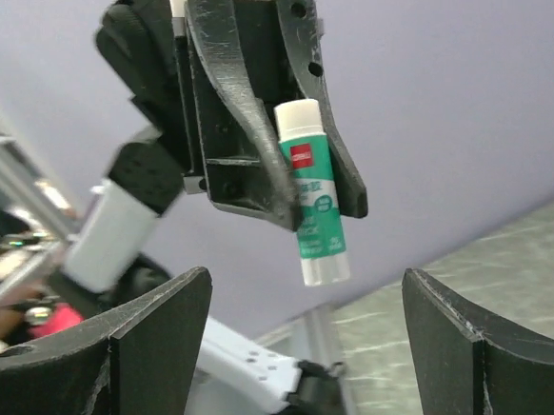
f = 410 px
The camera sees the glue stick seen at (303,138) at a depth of 16.0 cm.
